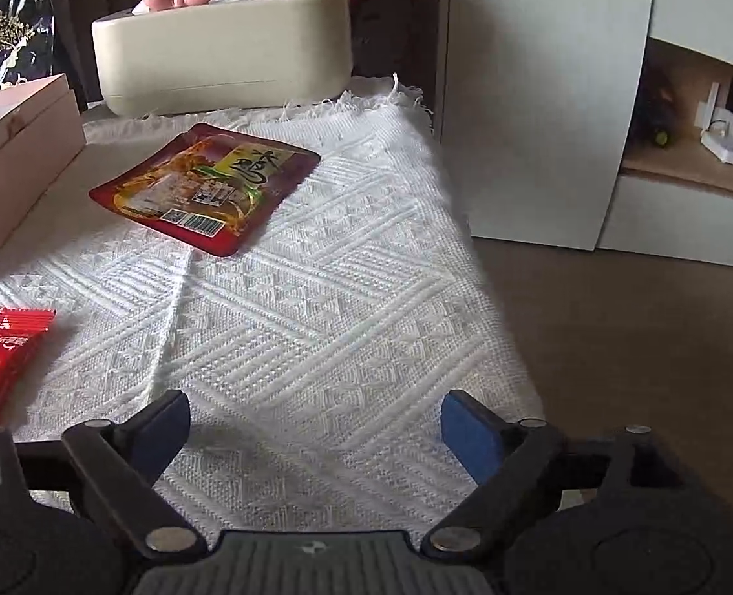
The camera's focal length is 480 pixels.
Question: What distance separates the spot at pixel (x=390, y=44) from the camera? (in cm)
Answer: 104.0 cm

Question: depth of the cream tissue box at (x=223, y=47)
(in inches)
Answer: 13.8 in

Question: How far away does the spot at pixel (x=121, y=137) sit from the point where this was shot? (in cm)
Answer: 35.1 cm

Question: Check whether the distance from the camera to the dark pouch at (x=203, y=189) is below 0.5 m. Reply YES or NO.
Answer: YES

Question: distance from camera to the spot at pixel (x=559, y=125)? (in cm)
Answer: 93.9 cm

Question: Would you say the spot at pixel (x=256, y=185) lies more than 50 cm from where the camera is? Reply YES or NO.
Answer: NO

